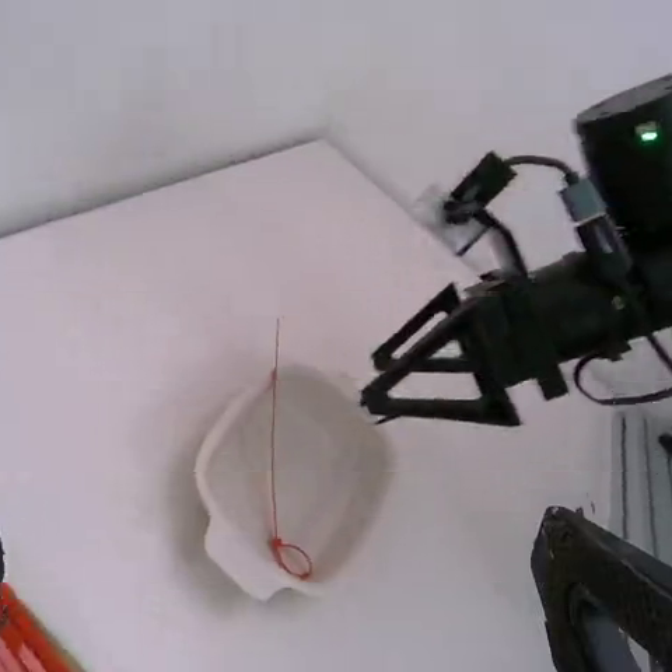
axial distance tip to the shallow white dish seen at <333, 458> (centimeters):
32.8
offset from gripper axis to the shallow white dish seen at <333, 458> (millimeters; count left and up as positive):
-60, -240
